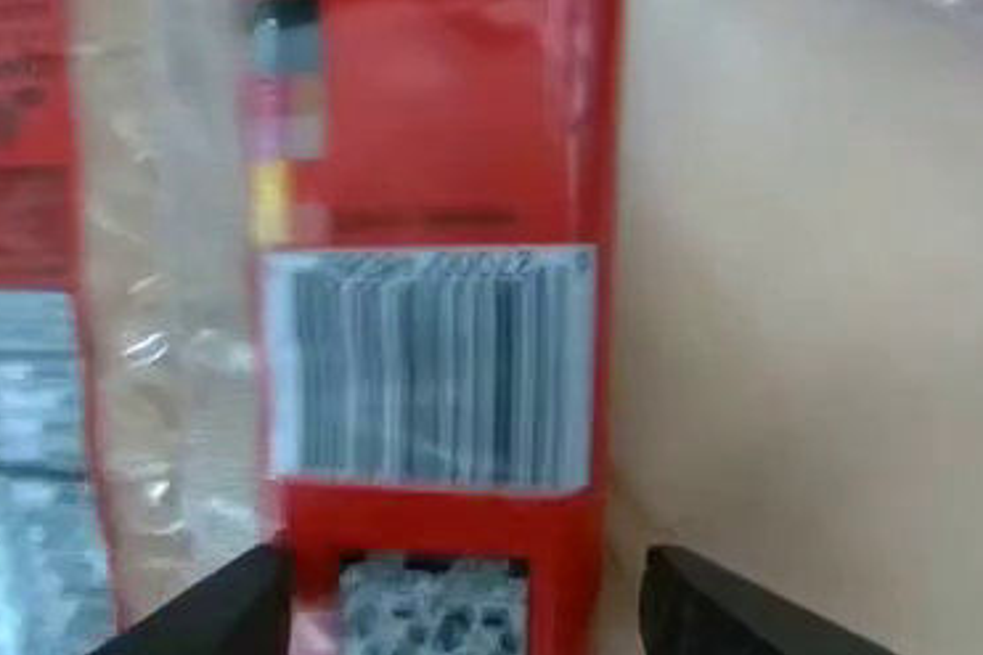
Compute the distance between the fingertips and the barcode seen at (430,340).
Answer:
I estimate 3.2cm.
Work out how far left or right the red popcorn bag seen at (430,86) is from the claw.
Answer:
Maybe 0.6cm left.
